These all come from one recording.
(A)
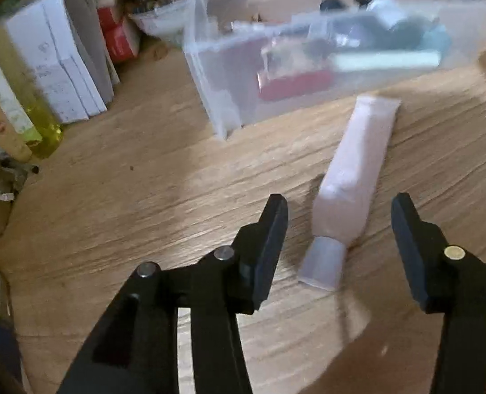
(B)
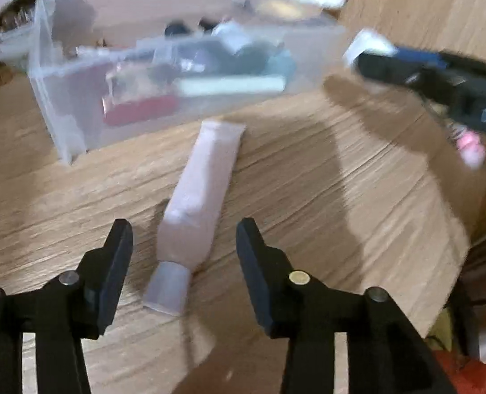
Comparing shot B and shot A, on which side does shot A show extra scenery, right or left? Left.
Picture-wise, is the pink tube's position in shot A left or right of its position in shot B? Right.
